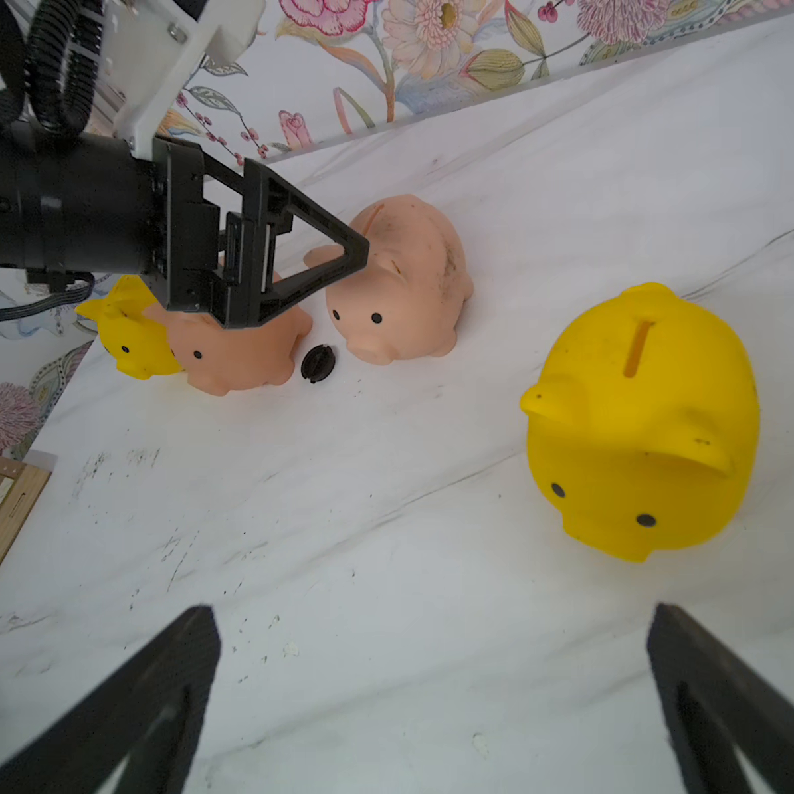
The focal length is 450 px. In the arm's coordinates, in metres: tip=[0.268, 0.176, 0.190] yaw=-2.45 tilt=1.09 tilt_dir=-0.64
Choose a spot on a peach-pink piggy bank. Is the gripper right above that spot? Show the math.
Peach-pink piggy bank: at (228, 358)
Spot straight below the gripper: (575, 670)
Error right in the picture ≈ -0.227 m
Error up in the picture ≈ 0.200 m
Picture right, in the arm's axes = (cos(yaw), sin(yaw)) = (cos(-2.45), sin(-2.45)) = (-0.770, -0.638)
Picture up, in the arm's axes = (-sin(yaw), cos(yaw)) = (0.638, -0.770)
Move = error right × picture right + error up × picture up = -0.227 × (-0.770, -0.638) + 0.200 × (0.638, -0.770) = (0.302, -0.009) m
Goal = tip + move = (0.268, 0.176) + (0.302, -0.009) = (0.570, 0.167) m
Distance to move = √(0.302² + (-0.009)²) = 0.302 m
Lined up (within 0.02 m)? 0.302 ≥ 0.02, so no
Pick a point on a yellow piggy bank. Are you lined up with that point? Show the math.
Yellow piggy bank: at (135, 341)
Spot straight below the gripper: (575, 670)
Error right in the picture ≈ -0.353 m
Error up in the picture ≈ 0.249 m
Picture right, in the arm's axes = (cos(yaw), sin(yaw)) = (cos(-2.45), sin(-2.45)) = (-0.770, -0.638)
Picture up, in the arm's axes = (-sin(yaw), cos(yaw)) = (0.638, -0.770)
Move = error right × picture right + error up × picture up = -0.353 × (-0.770, -0.638) + 0.249 × (0.638, -0.770) = (0.431, 0.033) m
Goal = tip + move = (0.268, 0.176) + (0.431, 0.033) = (0.699, 0.209) m
Distance to move = √(0.431² + 0.033²) = 0.432 m
Lined up (within 0.02 m)? 0.432 ≥ 0.02, so no
